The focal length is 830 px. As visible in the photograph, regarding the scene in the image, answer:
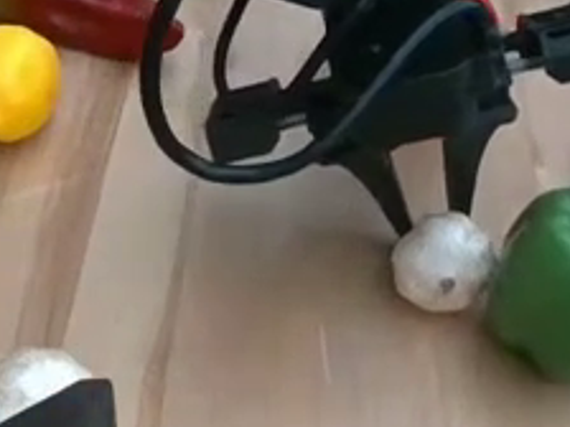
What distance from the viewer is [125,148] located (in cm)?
44.4

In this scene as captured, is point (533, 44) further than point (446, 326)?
No

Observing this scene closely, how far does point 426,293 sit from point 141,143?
174mm

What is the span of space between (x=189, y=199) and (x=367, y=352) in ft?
0.40

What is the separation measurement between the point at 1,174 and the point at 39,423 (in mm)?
357

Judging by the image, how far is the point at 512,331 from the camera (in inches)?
14.06

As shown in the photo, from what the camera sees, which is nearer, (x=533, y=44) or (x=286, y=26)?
(x=533, y=44)

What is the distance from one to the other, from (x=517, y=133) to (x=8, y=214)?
0.29 meters

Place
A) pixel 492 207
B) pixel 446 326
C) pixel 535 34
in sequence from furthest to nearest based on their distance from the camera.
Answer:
pixel 492 207, pixel 446 326, pixel 535 34

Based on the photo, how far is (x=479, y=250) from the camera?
0.38 metres

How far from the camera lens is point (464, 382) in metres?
0.37

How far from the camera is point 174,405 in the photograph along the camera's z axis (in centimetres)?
34.6

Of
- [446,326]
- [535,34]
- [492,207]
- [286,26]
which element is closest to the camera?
[535,34]

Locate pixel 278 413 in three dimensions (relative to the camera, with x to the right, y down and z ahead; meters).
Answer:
(-0.003, 0.086, 0.350)

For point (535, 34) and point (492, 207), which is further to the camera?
point (492, 207)

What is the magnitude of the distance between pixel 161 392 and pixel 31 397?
0.07 meters

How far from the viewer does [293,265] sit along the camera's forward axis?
15.94 inches

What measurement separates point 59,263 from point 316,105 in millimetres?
141

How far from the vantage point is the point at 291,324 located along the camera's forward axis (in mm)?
381

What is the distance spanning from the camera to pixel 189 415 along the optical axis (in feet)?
1.13

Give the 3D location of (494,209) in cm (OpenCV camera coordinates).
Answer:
(11.4, -0.1, 44.8)

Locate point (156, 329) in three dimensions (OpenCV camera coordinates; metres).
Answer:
(-0.058, 0.053, 0.370)

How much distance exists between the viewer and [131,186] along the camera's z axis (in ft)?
1.40
